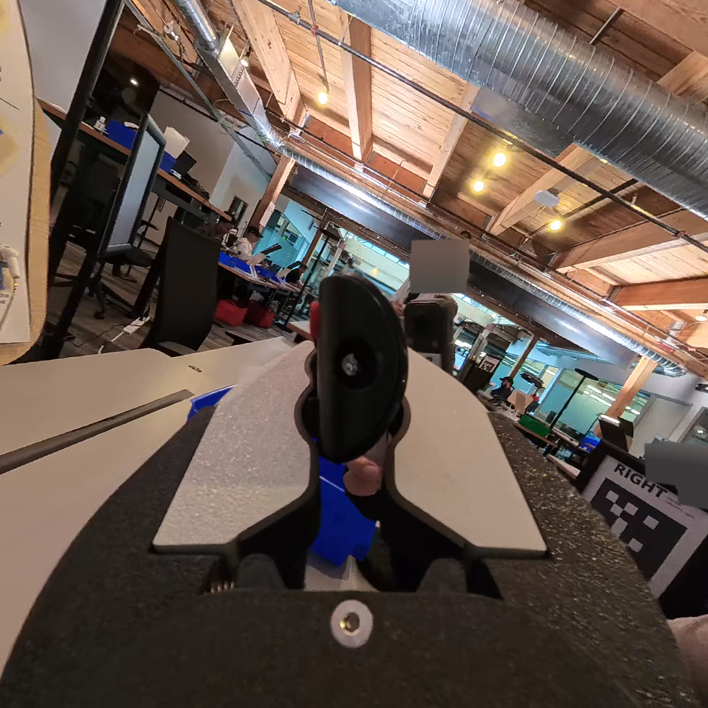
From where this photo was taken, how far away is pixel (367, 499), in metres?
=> 0.28 meters from the camera.
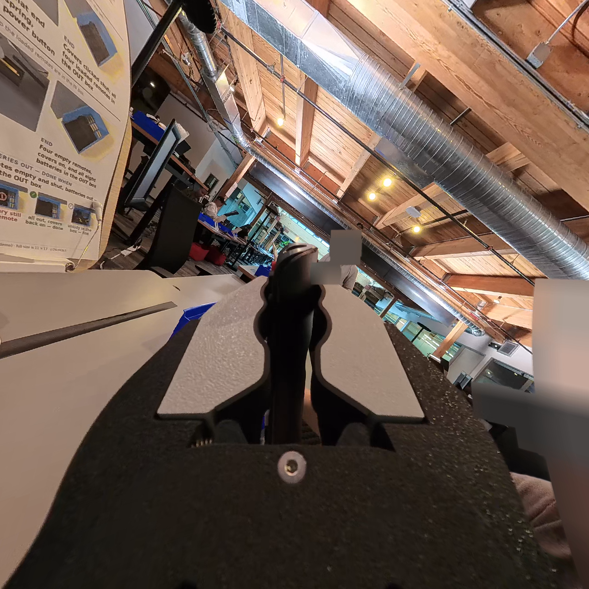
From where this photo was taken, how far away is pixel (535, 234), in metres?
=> 2.34 meters from the camera.
